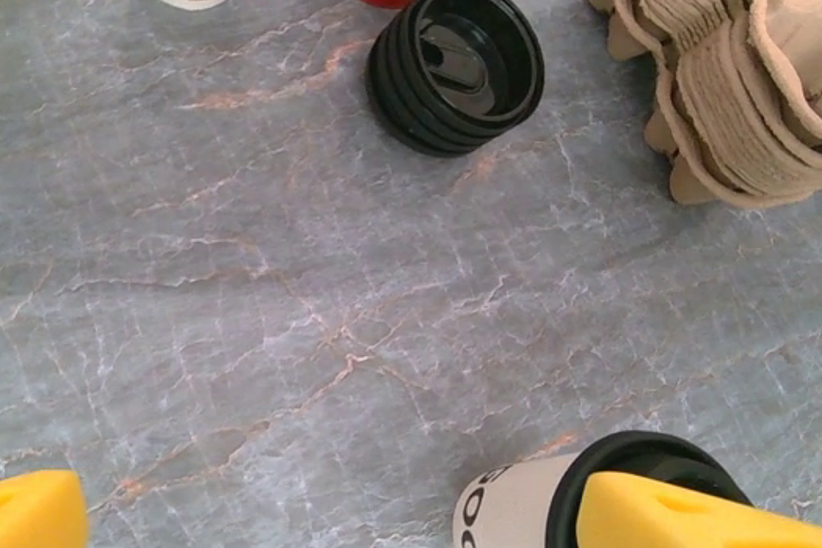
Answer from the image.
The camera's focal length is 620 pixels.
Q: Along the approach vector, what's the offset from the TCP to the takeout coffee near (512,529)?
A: 4.3 in
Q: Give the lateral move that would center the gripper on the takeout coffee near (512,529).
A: Right by 2.9 in
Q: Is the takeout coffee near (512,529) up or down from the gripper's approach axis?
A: Down
